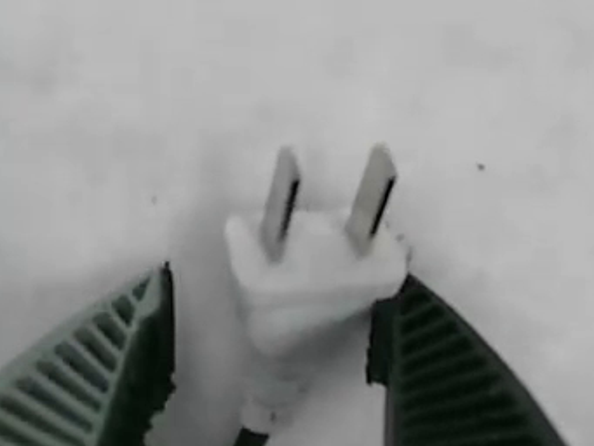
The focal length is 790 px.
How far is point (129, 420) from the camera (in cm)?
10.7
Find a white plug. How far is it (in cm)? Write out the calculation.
Position in the image: (310, 270)
Edges: (239, 294), (402, 279)
Size in pixels = sqrt((402 - 239)^2 + (294 - 279)^2) = 164 px
Real size: about 2.2 cm
Distance from the camera = focal length * real size / size in pixels = 790 * 2.2 / 164 = 10.6 cm
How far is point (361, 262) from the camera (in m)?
0.110
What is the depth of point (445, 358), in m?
0.095
